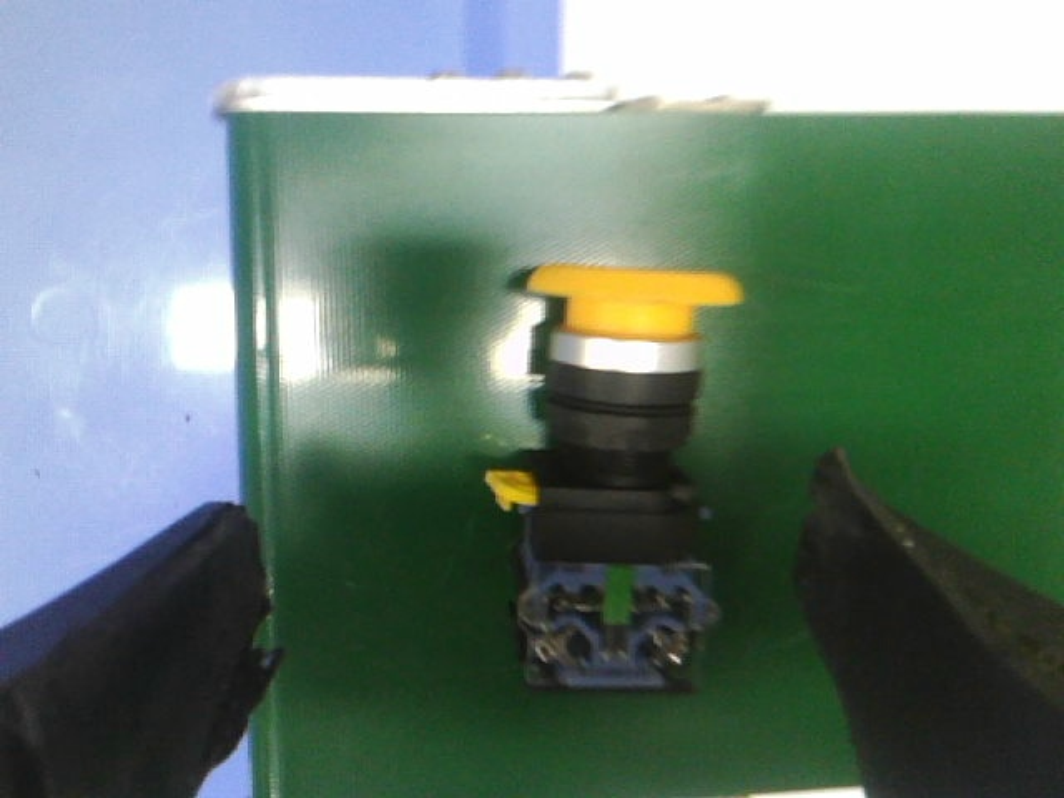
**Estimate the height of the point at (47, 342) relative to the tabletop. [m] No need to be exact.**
0.00 m

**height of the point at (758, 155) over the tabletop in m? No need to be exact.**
0.06 m

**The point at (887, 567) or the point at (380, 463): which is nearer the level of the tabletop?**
The point at (380, 463)

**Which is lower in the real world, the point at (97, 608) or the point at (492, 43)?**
The point at (492, 43)

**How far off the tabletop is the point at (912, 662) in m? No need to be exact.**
0.15 m

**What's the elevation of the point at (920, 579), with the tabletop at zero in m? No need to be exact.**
0.15 m

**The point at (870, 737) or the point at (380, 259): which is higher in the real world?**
The point at (870, 737)

